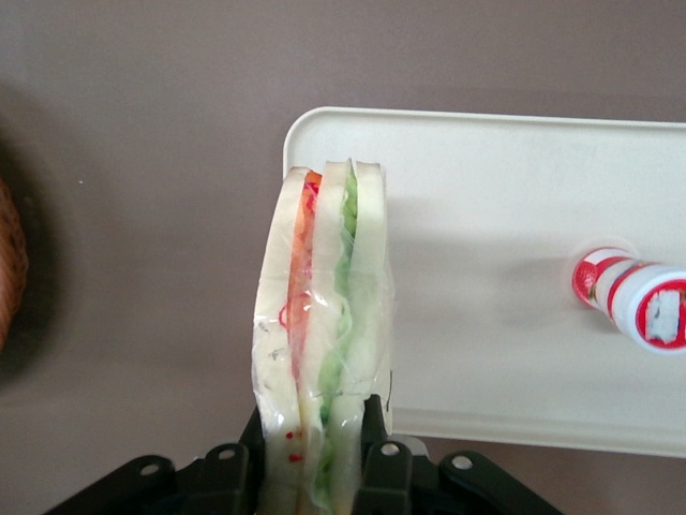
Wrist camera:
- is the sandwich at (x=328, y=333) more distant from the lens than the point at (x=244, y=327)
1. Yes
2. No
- 2.
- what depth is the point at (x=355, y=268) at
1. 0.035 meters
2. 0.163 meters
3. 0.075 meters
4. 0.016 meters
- 2.
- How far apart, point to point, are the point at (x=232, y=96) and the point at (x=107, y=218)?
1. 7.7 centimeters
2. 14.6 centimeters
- 2.
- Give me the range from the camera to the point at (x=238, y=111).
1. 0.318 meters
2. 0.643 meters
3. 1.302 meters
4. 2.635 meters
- 1.
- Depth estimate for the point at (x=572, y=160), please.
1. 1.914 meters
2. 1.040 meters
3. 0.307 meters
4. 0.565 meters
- 3.
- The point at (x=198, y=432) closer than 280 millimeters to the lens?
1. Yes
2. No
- 2.
